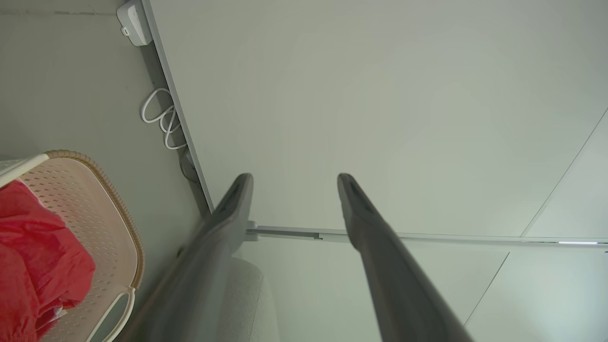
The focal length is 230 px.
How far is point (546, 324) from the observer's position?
1.06 m

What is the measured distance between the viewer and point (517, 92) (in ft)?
1.85

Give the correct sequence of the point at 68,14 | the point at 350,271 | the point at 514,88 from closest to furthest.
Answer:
the point at 68,14, the point at 514,88, the point at 350,271

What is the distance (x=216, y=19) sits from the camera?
1.791ft

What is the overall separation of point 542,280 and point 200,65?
1471mm

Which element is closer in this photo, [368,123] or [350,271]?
[368,123]

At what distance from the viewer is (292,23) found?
53.8 centimetres

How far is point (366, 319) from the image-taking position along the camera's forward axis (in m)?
1.25

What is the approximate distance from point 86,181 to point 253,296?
47.8 centimetres

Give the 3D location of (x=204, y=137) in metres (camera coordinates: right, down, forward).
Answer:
(-0.309, -0.080, 0.731)

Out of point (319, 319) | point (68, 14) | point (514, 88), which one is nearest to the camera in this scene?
point (68, 14)

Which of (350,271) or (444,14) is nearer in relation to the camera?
(444,14)

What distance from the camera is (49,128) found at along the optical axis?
0.40m

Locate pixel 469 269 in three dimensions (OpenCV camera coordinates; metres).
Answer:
(0.680, 0.432, 0.919)

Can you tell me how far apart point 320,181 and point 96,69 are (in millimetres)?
652

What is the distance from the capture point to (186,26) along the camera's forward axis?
0.56 m

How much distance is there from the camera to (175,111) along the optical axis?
0.75 m

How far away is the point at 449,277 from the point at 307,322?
83.7 centimetres

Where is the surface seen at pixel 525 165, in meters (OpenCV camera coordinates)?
(0.670, 0.005, 0.670)

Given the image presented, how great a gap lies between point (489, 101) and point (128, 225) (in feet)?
2.84

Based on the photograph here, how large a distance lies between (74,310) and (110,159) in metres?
0.32

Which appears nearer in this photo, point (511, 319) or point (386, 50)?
point (386, 50)

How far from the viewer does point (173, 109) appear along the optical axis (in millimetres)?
748
